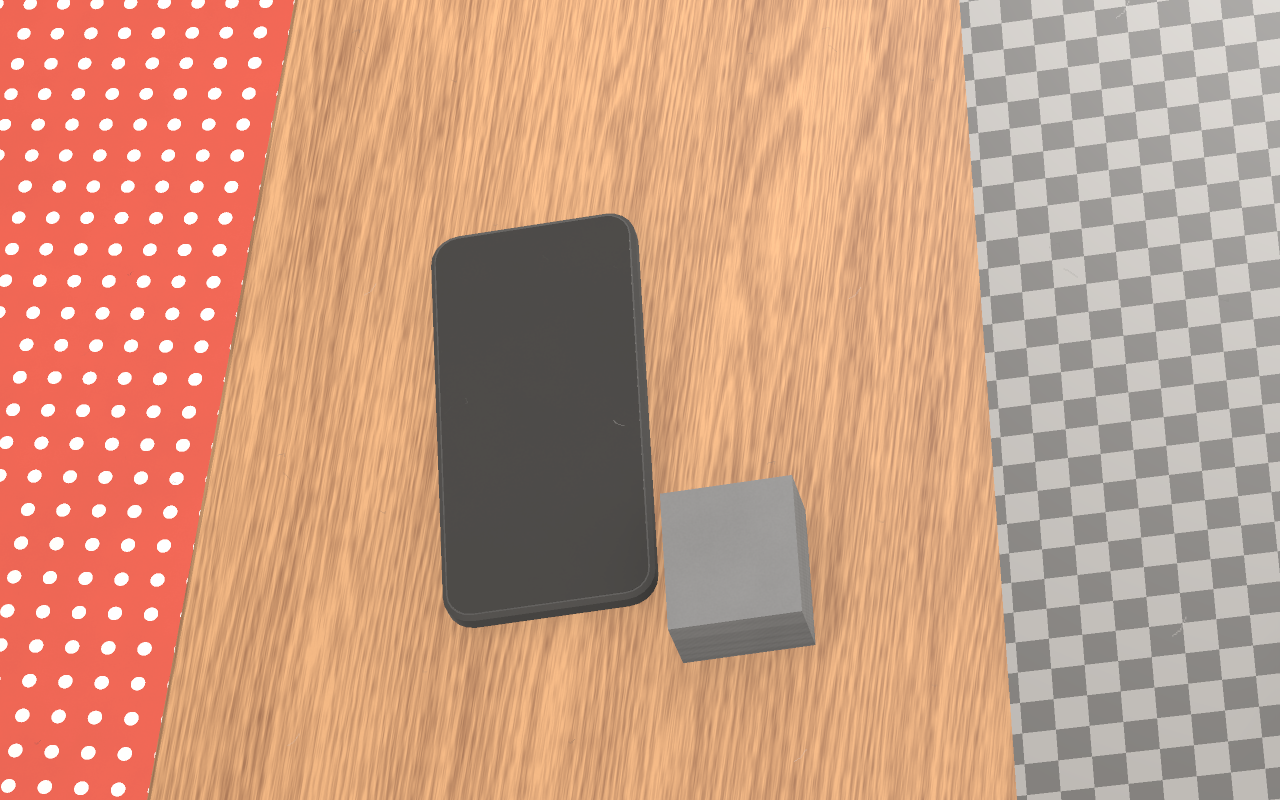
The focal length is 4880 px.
**Question:** What's the extra depth of the spot at 72,683 beyond the block at pixel 737,569? Tell me briefly.
**Answer:** The spot at 72,683 is farther by 0.78 m.

**Question:** What distance separates the phone at pixel 542,422 from the camera? Tell me briefly.
**Answer:** The phone at pixel 542,422 sits about 1.62 m away.

**Question:** Could you estimate how far the spot at 470,355 is from the camera? Tell me briefly.
**Answer:** About 1.64 m.

